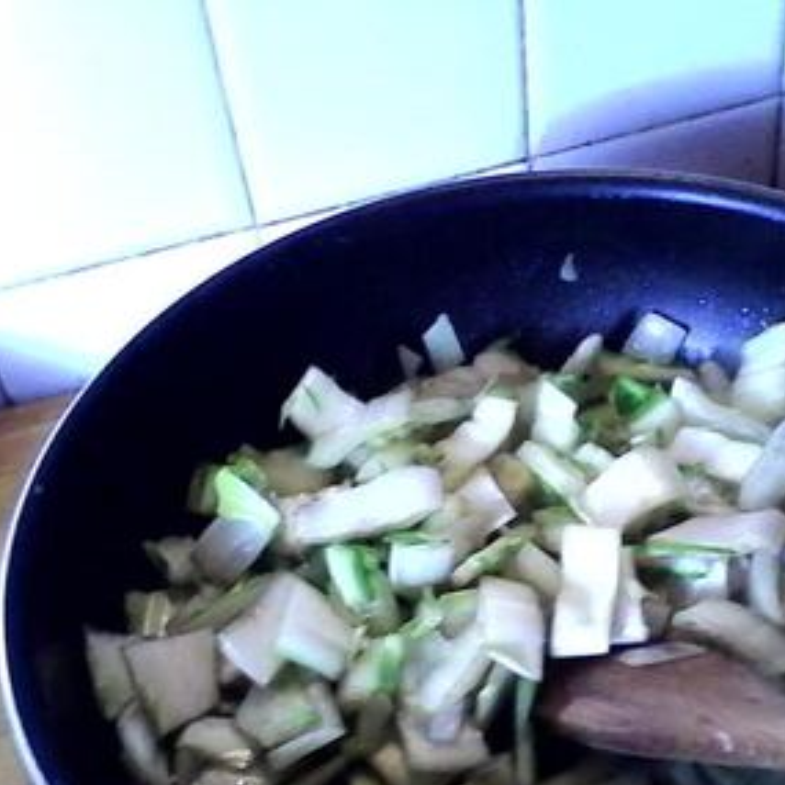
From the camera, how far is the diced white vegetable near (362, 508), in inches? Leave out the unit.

21.6

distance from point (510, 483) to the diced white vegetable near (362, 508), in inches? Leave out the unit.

1.6

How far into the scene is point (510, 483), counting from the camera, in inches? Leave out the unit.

22.4

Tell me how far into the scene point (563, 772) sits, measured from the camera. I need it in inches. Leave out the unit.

21.2

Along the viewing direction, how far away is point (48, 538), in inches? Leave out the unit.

20.5

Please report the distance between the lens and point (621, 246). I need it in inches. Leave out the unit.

23.3

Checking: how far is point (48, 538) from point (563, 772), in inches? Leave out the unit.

5.2

